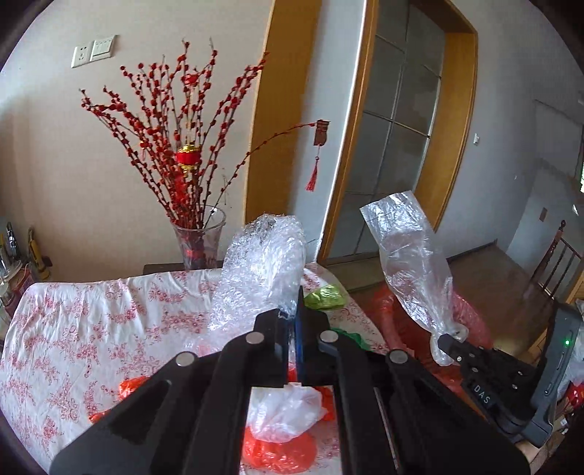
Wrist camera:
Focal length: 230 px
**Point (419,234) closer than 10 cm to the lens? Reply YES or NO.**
NO.

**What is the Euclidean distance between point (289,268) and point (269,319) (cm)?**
~3 cm.

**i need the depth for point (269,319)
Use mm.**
~92 mm.

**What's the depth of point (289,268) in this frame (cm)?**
~12 cm.

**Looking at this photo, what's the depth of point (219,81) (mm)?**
~531 mm.

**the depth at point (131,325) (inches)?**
~10 in.

